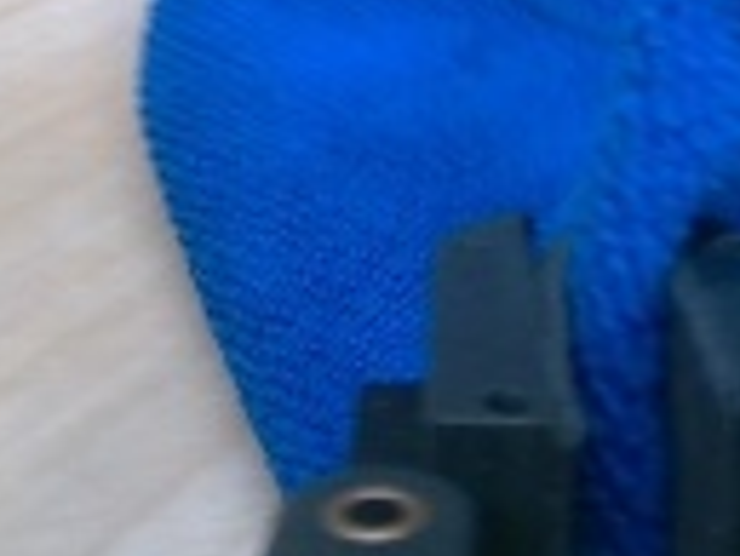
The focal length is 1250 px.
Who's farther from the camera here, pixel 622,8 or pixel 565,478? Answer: Pixel 622,8.
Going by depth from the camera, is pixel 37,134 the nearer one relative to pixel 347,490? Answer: No.
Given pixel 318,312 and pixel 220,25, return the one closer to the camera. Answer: Pixel 318,312.
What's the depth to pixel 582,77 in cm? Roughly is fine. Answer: 16 centimetres.
